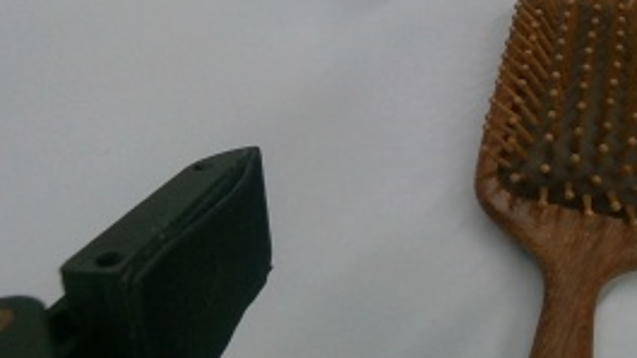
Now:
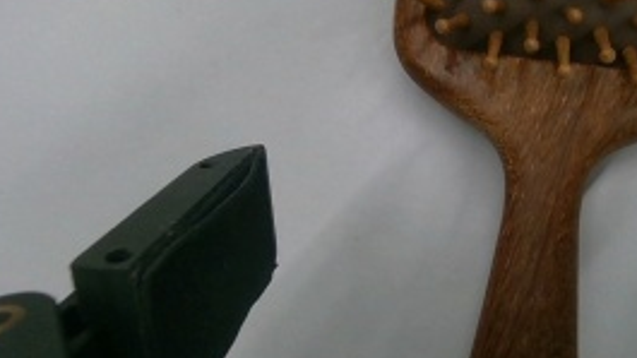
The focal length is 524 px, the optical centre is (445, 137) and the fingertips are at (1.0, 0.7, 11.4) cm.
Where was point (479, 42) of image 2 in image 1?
[532, 191]
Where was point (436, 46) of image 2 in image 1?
[503, 192]
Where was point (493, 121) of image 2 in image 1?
[539, 244]
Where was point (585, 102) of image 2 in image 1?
[600, 238]
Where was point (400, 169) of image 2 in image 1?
[466, 275]
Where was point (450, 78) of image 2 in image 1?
[511, 213]
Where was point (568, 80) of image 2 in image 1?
[589, 222]
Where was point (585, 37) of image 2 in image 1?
[601, 196]
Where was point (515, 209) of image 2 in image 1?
[551, 304]
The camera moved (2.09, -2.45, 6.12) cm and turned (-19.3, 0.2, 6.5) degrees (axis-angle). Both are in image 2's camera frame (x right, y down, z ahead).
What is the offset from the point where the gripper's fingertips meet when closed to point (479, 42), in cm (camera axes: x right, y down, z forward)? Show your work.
In image 1: (532, 191)
Lens distortion: small
With the camera's turn undone = (532, 191) rotated by (19.3, -0.2, -6.5) degrees = (528, 2)
Disparity in x = 528 - 479 = 49 px
Pixels from centre = 528 - 445 = 83 px
Depth = (focal length * move right - pixels from centre * move ahead) / disparity = (524 * 2.09 - 83 * 6.12) / 49 = (1095.16 - 507.96) / 49 = 587.2 / 49 = 12.0 cm
Right of the camera = (x - centre x) * depth / focal length = (479 - 445) * 12.0 / 524 = 0.8 cm
Down from the camera = (y - centre y) * depth / focal length = (42 - 137) * 12.0 / 524 = -2.2 cm
From the fingertips = (right, down, depth) - fingertips = (0.8, -2.2, 12.0) - (1.0, 0.7, 11.4) = (-0.2, -2.9, 0.6) cm
Between the fingers? no
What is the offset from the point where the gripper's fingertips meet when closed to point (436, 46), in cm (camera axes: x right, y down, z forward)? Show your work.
In image 1: (503, 192)
Lens distortion: small
With the camera's turn undone = (503, 192) rotated by (19.3, -0.2, -6.5) degrees = (498, 6)
Disparity in x = 498 - 436 = 62 px
Pixels from centre = 498 - 445 = 53 px
Depth = (focal length * move right - pixels from centre * move ahead) / disparity = (524 * 2.09 - 53 * 6.12) / 62 = (1095.16 - 324.36) / 62 = 770.8 / 62 = 12.4 cm
Right of the camera = (x - centre x) * depth / focal length = (436 - 445) * 12.4 / 524 = -0.2 cm
Down from the camera = (y - centre y) * depth / focal length = (46 - 137) * 12.4 / 524 = -2.2 cm
From the fingertips = (right, down, depth) - fingertips = (-0.2, -2.2, 12.4) - (1.0, 0.7, 11.4) = (-1.2, -2.9, 1.0) cm
Between the fingers? no
